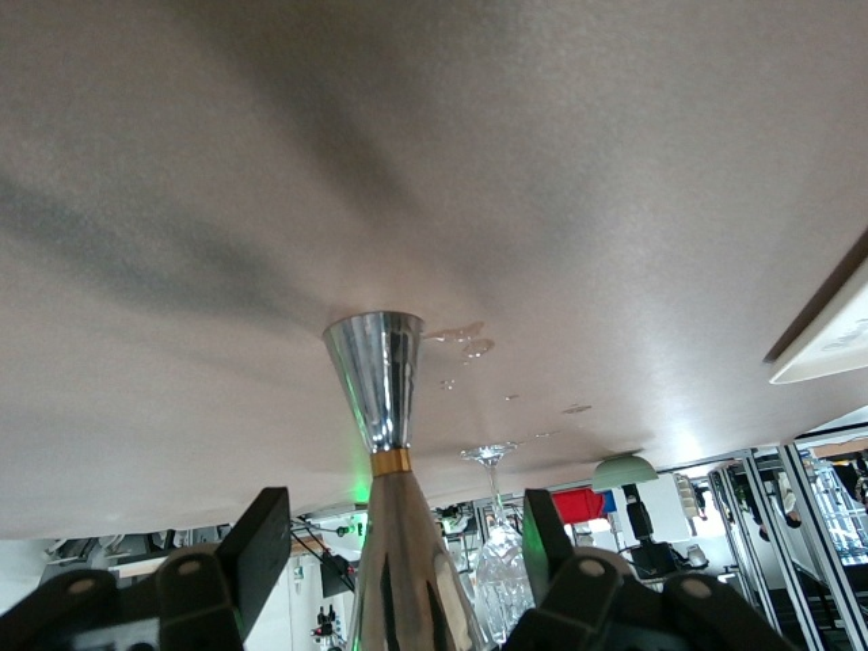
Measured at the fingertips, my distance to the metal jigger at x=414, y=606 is 2.2 centimeters.
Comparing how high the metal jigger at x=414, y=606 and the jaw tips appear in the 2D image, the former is lower.
